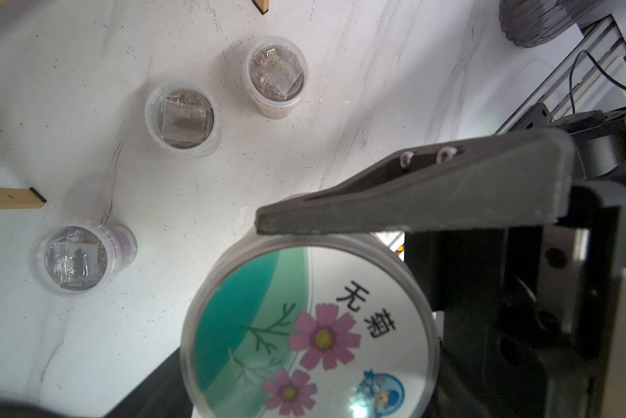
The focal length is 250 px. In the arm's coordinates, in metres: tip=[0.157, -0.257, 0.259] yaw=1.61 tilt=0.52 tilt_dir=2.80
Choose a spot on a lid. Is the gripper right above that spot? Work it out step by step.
Lid: pixel (309, 339)
Going straight down, the gripper lands at: (313, 355)
Error right in the picture: about -0.005 m
Error up in the picture: about 0.016 m
Picture right, in the arm's axes = (cos(yaw), sin(yaw)) = (cos(1.61), sin(1.61)) = (-0.039, 0.999)
Picture up, in the arm's axes = (-sin(yaw), cos(yaw)) = (-0.999, -0.039)
Move = error right * picture right + error up * picture up = -0.005 * (-0.039, 0.999) + 0.016 * (-0.999, -0.039) = (-0.016, -0.006) m
New position = tip + move = (0.157, -0.257) + (-0.016, -0.006) = (0.141, -0.263) m
Distance to move = sqrt((-0.016)^2 + (-0.006)^2) = 0.017 m
Lined up (within 0.02 m)? 0.017 < 0.02, so yes
